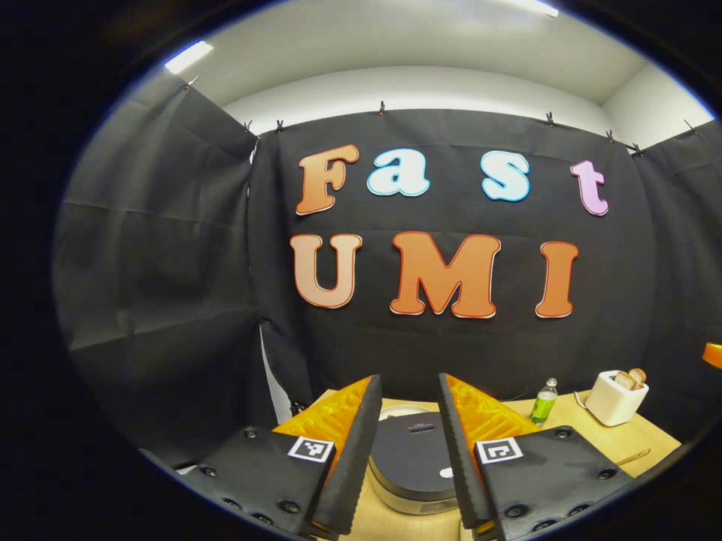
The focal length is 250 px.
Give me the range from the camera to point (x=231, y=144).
88.3 centimetres.
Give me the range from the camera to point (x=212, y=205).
84.0 centimetres.
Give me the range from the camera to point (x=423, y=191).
82.8 centimetres.
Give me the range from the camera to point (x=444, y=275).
78.8 centimetres.
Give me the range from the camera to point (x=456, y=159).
78.4 centimetres.
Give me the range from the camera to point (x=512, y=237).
71.4 centimetres.
